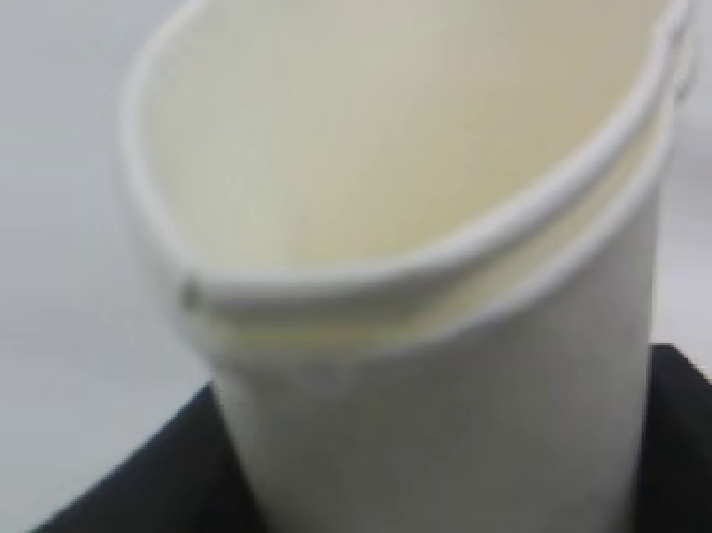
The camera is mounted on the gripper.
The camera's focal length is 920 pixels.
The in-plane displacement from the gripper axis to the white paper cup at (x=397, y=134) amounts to 9mm to the left and 34mm up.
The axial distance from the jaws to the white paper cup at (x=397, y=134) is 12mm.
